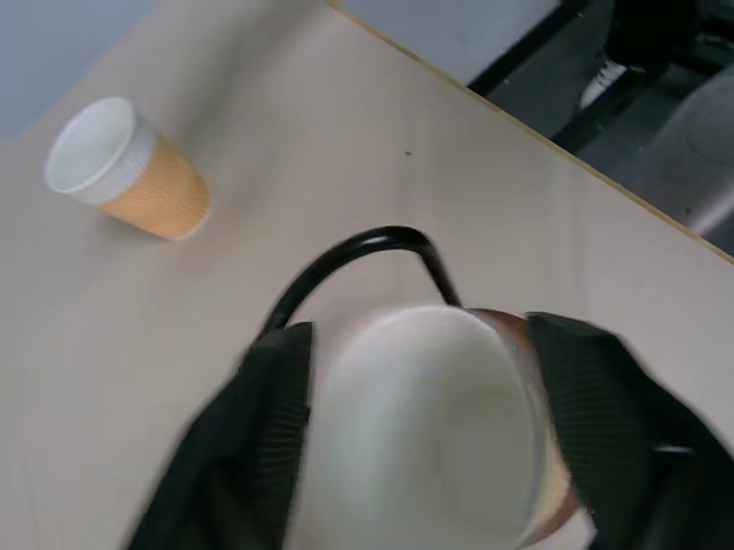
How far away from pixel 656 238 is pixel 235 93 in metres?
0.308

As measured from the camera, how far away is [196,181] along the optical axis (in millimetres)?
315

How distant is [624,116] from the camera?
0.916 metres

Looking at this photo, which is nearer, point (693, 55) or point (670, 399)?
point (670, 399)

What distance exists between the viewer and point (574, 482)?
0.266 feet

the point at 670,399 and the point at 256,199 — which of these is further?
the point at 256,199

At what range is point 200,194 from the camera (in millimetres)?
317

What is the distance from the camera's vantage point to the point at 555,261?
0.756ft

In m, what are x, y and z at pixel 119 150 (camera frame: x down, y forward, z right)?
(-0.073, 0.256, -0.142)

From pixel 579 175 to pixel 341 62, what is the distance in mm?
188

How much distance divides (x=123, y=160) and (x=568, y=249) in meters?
0.251

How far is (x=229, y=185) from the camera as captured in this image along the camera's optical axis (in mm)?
323

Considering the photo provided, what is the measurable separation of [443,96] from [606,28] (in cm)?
95.0

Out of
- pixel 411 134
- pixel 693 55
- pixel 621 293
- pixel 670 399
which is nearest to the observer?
pixel 670 399

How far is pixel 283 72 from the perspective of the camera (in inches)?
13.59

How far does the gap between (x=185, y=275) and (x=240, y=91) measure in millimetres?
156

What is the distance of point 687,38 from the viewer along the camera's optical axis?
0.859 meters

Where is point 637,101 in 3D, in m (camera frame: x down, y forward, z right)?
(-0.364, 0.916, 0.549)

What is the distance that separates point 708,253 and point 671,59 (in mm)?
916

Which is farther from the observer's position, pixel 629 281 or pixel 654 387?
pixel 629 281

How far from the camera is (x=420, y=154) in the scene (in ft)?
0.908

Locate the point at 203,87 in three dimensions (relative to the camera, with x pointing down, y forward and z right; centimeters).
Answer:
(-15.9, 37.3, -13.7)

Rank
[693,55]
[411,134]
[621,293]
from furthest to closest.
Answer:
[693,55] → [411,134] → [621,293]
